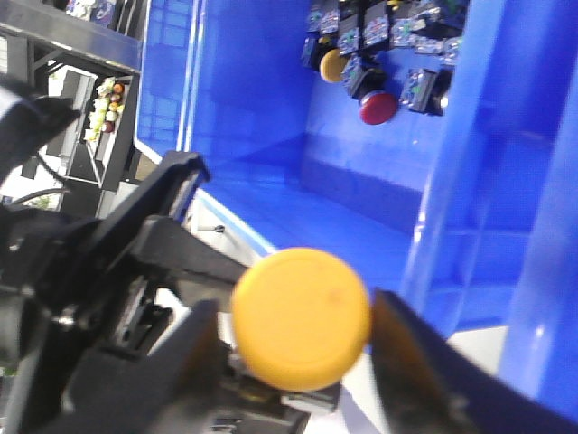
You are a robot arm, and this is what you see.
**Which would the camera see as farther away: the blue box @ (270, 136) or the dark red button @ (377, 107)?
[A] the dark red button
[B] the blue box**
B

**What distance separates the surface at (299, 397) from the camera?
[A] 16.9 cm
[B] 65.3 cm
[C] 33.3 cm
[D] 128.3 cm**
A

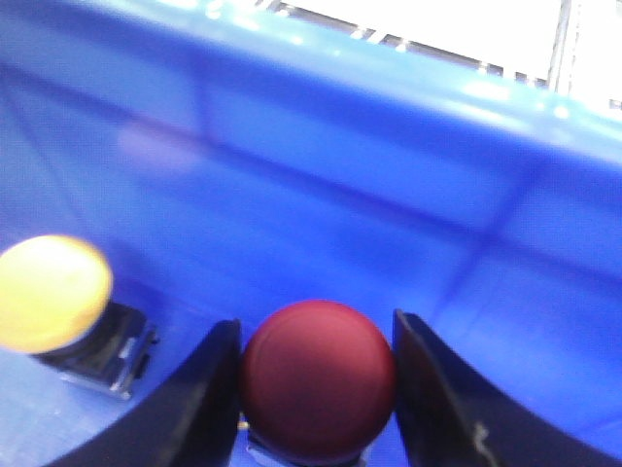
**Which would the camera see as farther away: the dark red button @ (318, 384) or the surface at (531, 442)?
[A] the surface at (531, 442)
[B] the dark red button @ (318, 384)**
B

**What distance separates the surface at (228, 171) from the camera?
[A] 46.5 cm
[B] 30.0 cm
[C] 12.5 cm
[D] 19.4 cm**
C

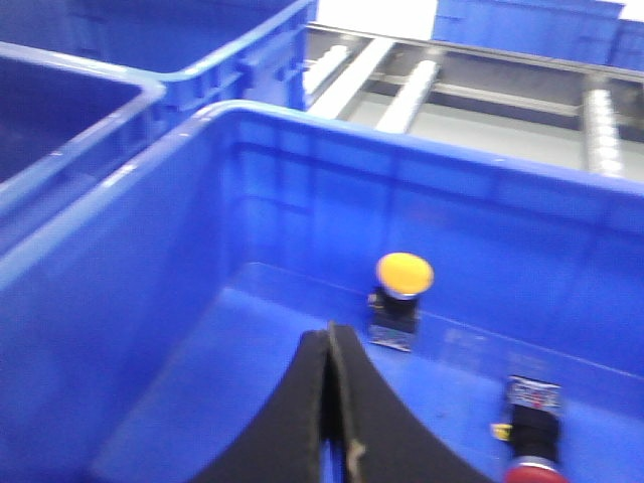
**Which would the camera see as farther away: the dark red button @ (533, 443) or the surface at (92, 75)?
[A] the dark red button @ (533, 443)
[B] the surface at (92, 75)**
B

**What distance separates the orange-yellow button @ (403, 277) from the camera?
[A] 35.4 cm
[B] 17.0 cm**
A

